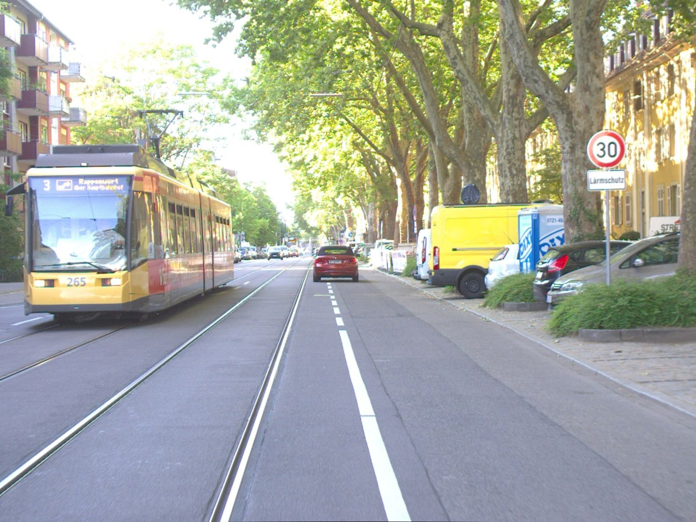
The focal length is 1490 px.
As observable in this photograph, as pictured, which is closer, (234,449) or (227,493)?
(227,493)

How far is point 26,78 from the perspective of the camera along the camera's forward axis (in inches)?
2736

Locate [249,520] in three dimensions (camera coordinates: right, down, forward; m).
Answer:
(-0.53, 1.40, 8.07)

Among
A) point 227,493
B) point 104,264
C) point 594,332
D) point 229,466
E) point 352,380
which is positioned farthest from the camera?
point 104,264

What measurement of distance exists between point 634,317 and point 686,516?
45.6 feet

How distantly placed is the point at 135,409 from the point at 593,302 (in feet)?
35.9

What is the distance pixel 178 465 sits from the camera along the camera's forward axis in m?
10.2

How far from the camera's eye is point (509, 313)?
30877 millimetres

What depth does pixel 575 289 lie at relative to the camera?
2653 cm

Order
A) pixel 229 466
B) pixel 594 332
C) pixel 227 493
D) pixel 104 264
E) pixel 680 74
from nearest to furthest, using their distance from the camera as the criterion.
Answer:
pixel 227 493, pixel 229 466, pixel 594 332, pixel 104 264, pixel 680 74

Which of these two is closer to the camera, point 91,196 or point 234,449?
point 234,449

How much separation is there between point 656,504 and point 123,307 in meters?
19.3

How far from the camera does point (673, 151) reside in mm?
74213

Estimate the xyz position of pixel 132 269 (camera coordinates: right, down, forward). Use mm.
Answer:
(-3944, 146, 27348)

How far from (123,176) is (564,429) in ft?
55.4

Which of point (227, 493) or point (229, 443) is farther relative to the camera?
point (229, 443)

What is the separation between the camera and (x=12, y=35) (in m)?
72.3

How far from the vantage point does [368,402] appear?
13974 millimetres

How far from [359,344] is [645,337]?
4187mm

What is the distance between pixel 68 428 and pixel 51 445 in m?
1.03

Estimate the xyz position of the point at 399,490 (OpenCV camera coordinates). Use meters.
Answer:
(0.31, 1.37, 8.99)

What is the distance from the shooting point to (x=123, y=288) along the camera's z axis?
2710cm

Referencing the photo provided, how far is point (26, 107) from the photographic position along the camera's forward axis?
7924 centimetres
